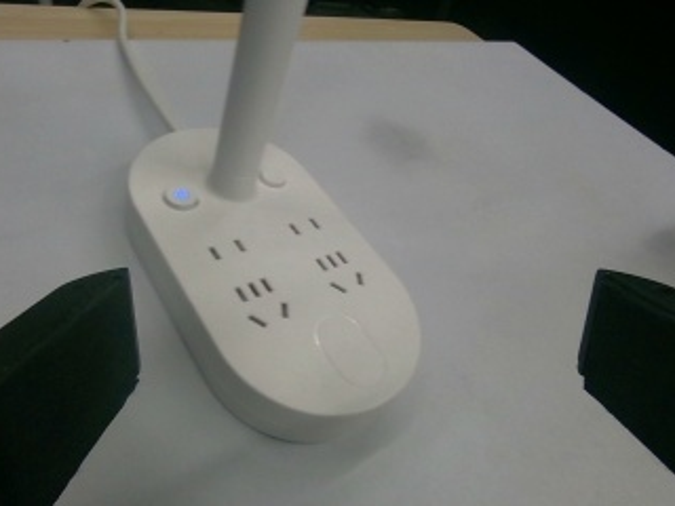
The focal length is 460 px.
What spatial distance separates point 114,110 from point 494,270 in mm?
269

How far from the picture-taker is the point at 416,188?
34.2 centimetres

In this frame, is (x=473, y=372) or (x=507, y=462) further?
(x=473, y=372)

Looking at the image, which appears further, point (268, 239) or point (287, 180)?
point (287, 180)

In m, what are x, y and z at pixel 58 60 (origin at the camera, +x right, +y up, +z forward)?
(-0.190, 0.131, 0.301)

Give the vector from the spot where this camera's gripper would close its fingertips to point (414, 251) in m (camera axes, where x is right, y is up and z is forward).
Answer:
(0.044, 0.008, 0.181)

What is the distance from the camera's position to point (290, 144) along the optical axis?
0.326 m

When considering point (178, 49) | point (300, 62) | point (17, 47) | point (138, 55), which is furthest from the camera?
point (300, 62)

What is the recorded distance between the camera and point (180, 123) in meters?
0.301

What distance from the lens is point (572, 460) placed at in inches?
9.14

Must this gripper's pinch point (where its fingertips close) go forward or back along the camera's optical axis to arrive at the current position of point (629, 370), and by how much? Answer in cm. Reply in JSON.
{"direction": "back", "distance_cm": 3.6}

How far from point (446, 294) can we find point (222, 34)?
0.341 m

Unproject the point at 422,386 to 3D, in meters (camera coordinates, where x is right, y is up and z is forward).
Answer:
(0.042, -0.067, 0.231)

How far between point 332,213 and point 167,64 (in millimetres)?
199

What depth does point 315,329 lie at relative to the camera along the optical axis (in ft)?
0.635

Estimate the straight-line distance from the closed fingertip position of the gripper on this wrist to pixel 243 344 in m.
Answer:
0.081

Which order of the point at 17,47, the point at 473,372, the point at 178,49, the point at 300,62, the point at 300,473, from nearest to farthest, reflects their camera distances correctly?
the point at 300,473
the point at 473,372
the point at 17,47
the point at 178,49
the point at 300,62

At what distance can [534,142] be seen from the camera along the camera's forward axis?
1.506ft

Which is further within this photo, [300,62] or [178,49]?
[300,62]

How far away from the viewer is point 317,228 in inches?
9.25

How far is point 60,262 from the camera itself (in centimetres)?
20.7

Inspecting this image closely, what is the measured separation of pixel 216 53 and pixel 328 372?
0.301 metres

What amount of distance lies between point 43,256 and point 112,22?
28.1 cm

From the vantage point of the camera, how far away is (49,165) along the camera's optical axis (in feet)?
0.792

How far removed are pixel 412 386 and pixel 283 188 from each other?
0.122 meters

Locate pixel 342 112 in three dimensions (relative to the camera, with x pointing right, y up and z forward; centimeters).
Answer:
(0.4, 11.5, 37.8)

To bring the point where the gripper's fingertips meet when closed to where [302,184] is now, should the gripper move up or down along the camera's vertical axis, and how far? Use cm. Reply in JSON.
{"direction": "up", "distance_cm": 4.5}
